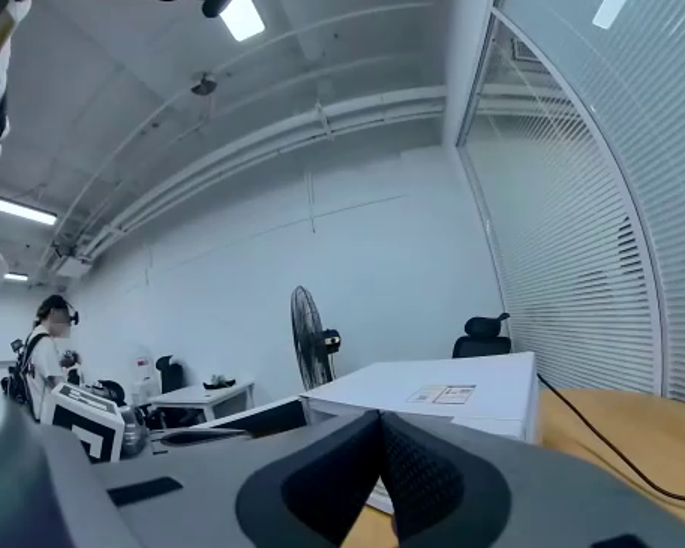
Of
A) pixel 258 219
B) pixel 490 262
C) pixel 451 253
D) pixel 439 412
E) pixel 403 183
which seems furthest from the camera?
pixel 258 219

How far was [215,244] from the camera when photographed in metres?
2.478

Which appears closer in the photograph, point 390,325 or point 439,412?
point 439,412

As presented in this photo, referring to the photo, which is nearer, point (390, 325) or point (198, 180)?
point (390, 325)

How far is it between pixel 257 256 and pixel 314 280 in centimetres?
69.1

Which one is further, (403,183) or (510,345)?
(403,183)

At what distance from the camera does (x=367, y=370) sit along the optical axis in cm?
57.8

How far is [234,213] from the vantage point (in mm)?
2478

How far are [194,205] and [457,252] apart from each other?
3.106m

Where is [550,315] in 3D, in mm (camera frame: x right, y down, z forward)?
(1032, 186, 833)

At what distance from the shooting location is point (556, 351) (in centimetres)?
78.0

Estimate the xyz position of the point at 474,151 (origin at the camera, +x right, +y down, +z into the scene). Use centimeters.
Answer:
(96.5, -96.3, 145.6)

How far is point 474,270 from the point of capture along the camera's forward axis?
1662 mm

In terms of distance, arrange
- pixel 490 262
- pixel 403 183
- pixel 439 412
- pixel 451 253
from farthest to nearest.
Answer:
pixel 403 183
pixel 451 253
pixel 490 262
pixel 439 412

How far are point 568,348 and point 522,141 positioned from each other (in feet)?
3.416

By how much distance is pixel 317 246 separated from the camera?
2.120 metres

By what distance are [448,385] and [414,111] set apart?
7.228 ft

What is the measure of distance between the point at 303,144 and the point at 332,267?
116.0 cm

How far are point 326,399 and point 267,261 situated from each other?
2002 mm

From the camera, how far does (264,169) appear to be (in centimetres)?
248.8

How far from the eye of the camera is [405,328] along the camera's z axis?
1747 millimetres

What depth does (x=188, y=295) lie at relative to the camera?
8.125ft

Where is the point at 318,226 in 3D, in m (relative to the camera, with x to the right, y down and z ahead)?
(-0.230, -0.446, 2.156)
